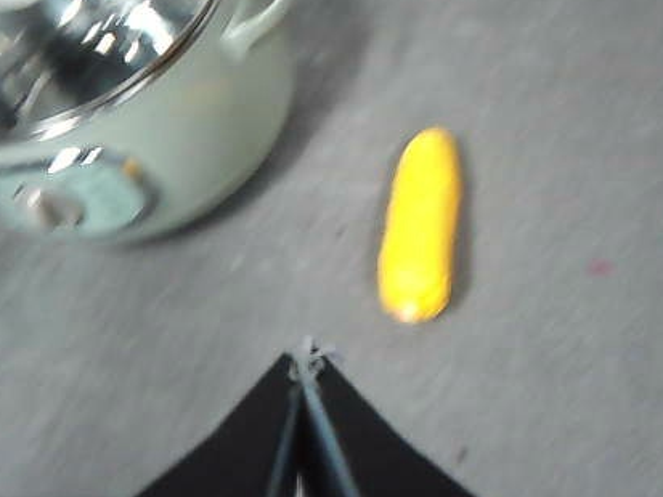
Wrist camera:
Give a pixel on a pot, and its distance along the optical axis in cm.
[129, 103], 40.3 centimeters

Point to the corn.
[419, 225]

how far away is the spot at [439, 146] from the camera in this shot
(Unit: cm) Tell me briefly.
In camera coordinates, the spot at [439, 146] has a depth of 45.3 centimeters.

